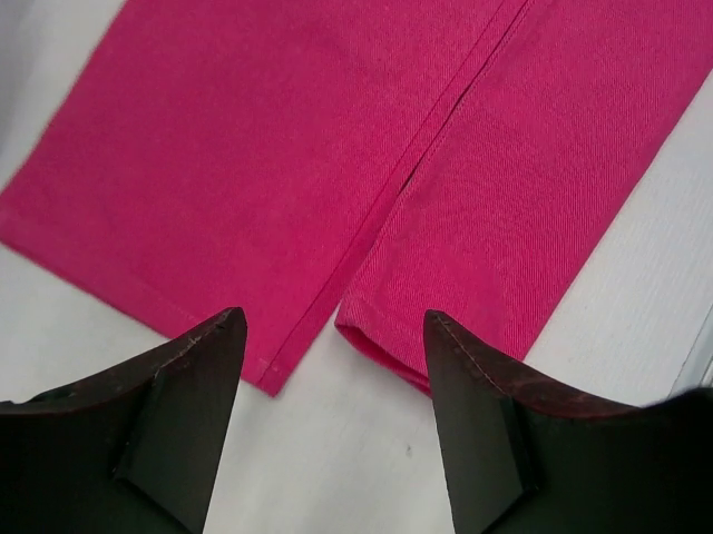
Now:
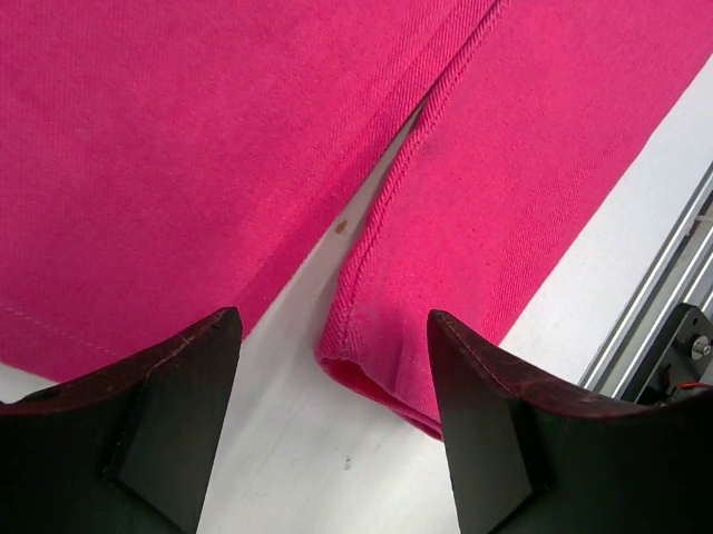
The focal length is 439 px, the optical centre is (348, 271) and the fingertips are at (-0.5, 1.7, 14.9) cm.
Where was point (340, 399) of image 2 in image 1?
[393, 392]
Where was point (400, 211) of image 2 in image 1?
[399, 239]
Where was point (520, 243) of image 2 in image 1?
[533, 258]
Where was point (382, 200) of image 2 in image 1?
[381, 232]
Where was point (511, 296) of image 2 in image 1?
[533, 304]
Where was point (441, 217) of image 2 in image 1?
[444, 243]
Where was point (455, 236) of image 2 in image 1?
[461, 256]
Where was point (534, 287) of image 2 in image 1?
[557, 295]
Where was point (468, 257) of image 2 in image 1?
[479, 271]
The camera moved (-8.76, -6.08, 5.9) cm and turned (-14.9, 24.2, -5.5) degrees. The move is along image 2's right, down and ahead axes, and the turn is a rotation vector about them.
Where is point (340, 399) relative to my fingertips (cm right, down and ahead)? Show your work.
In image 1: (393, 392)
Lens distortion: small
Corrected for the turn = (393, 392) rotated by (14.9, -24.2, 5.5) degrees = (197, 271)
Disparity in x = 197 - 340 = -143 px
Pixels from centre = 197 - 348 = -151 px
Depth = (focal length × move right - pixels from centre × move ahead) / disparity = (439 × (-8.76) - (-151) × 5.9) / (-143) = (-3845.64 - (-890.9)) / (-143) = -2954.74 / (-143) = 20.7 cm
Right of the camera = (x - centre x) × depth / focal length = (340 - 348) × 20.7 / 439 = -0.4 cm
Down from the camera = (y - centre y) × depth / focal length = (399 - 271) × 20.7 / 439 = 6.0 cm
From the fingertips = (right, down, depth) - fingertips = (-0.4, 6.0, 20.7) - (-0.5, 1.7, 14.9) = (0.1, 4.3, 5.8) cm
Between the fingers? no
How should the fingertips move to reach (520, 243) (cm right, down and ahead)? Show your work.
In image 1: (533, 258)
Lens distortion: small
Corrected for the turn = (533, 258) rotated by (14.9, -24.2, 5.5) degrees = (346, 153)
Disparity in x = 346 - 520 = -174 px
Pixels from centre = 346 - 348 = -2 px
Depth = (focal length × move right - pixels from centre × move ahead) / disparity = (439 × (-8.76) - (-2) × 5.9) / (-174) = (-3845.64 - (-11.8)) / (-174) = -3833.84 / (-174) = 22.0 cm
Right of the camera = (x - centre x) × depth / focal length = (520 - 348) × 22.0 / 439 = 8.6 cm
Down from the camera = (y - centre y) × depth / focal length = (243 - 271) × 22.0 / 439 = -1.4 cm
From the fingertips = (right, down, depth) - fingertips = (8.6, -1.4, 22.0) - (-0.5, 1.7, 14.9) = (9.1, -3.1, 7.1) cm
Between the fingers? no
